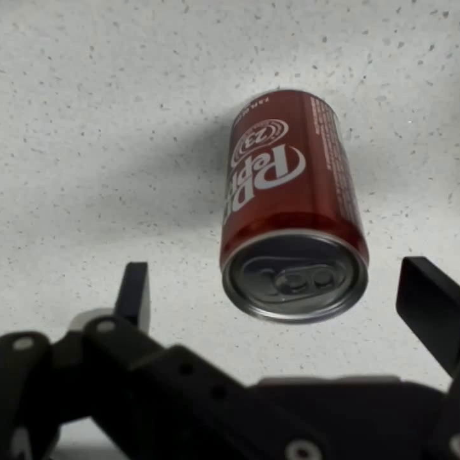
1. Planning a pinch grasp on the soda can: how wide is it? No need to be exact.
0.05 meters
